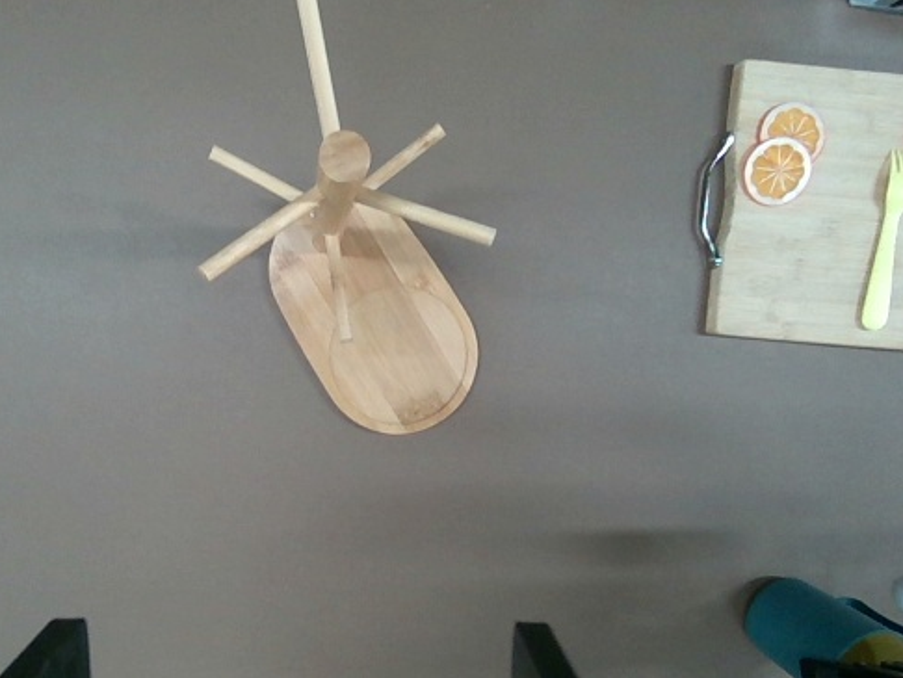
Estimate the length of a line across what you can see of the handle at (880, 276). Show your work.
Physical size: about 10.2 cm
Edge pixels: (872, 330), (891, 214)
Apparent size = sqrt((891 - 872)^2 + (330 - 214)^2) = 118 px
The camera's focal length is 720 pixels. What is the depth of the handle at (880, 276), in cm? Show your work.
Depth = focal length * physical size / apparent size = 720 * 10.2 / 118 = 62.2 cm
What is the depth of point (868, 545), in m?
0.676
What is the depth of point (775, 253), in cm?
63.1
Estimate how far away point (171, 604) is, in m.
0.637
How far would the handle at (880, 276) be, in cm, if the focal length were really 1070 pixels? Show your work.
Depth = focal length * physical size / apparent size = 1070 * 10.2 / 118 = 92.5 cm
